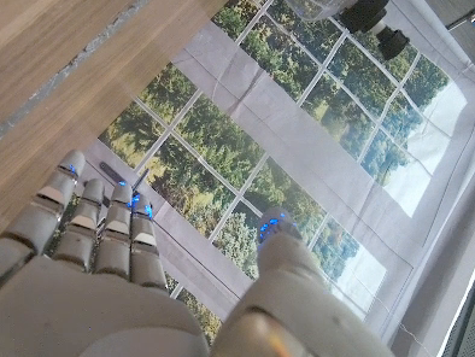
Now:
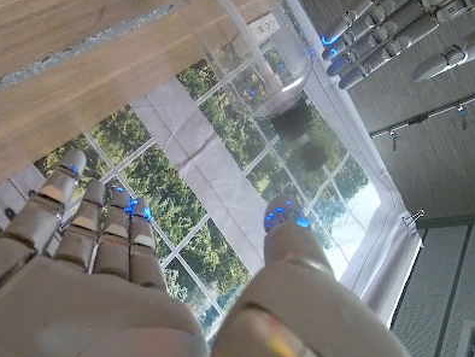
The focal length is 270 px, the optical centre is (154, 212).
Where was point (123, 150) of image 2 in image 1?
[173, 107]
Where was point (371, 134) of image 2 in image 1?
[447, 26]
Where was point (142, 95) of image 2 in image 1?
[182, 49]
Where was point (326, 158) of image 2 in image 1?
[391, 66]
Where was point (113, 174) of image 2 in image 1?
[169, 132]
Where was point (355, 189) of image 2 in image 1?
[431, 94]
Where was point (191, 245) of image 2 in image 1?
[253, 186]
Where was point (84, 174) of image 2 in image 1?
[143, 138]
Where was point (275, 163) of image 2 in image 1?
[331, 85]
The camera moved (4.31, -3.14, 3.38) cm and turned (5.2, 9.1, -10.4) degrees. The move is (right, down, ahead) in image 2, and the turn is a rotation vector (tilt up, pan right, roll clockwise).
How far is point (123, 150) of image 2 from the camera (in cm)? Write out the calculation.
In image 1: (173, 107)
Lens distortion: small, but non-square pixels can throw off triangulation
Depth ≈ 55.4 cm
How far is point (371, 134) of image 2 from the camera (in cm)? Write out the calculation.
In image 1: (447, 26)
Lens distortion: small, but non-square pixels can throw off triangulation
Depth ≈ 159.0 cm
